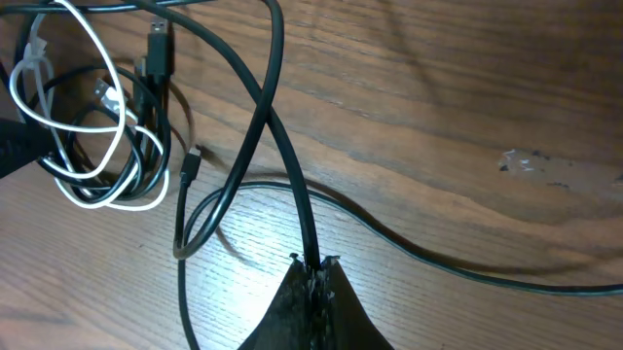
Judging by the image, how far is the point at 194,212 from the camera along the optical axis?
0.737 feet

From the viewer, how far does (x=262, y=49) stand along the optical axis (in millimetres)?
202

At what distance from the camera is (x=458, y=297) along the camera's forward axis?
0.192m

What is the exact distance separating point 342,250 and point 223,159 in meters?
0.100

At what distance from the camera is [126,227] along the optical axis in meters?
0.241

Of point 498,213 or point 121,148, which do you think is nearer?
point 498,213

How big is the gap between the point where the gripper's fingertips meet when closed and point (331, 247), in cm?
11.4

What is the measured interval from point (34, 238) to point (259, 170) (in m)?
0.213

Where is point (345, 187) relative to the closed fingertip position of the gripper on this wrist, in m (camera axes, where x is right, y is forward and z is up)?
(0.023, 0.105, 0.026)

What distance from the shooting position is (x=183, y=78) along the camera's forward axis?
21.7cm

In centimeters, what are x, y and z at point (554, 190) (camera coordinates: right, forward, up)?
(13.7, 17.5, -0.9)

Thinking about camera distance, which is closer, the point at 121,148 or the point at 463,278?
the point at 463,278

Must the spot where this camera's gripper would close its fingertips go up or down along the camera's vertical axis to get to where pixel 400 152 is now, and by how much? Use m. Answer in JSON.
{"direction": "up", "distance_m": 0.048}

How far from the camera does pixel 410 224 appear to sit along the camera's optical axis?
7.63 inches

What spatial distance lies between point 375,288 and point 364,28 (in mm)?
161

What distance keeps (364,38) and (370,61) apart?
0.014 metres

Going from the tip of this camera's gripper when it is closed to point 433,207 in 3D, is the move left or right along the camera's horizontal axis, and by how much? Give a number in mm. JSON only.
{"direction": "right", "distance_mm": 76}

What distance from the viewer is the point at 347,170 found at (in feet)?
0.653

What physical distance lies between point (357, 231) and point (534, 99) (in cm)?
12.5

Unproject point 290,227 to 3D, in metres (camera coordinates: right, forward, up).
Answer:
(-0.012, 0.211, -0.036)

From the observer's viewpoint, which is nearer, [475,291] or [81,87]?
[475,291]

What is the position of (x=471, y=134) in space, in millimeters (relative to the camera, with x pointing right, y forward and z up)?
(94, 181, 22)

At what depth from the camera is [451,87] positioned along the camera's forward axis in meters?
0.180

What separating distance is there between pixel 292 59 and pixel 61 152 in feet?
0.608

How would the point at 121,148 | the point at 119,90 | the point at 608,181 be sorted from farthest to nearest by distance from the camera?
the point at 121,148
the point at 119,90
the point at 608,181

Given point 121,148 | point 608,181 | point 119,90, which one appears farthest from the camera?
point 121,148

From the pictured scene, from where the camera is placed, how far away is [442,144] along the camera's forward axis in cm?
18.5
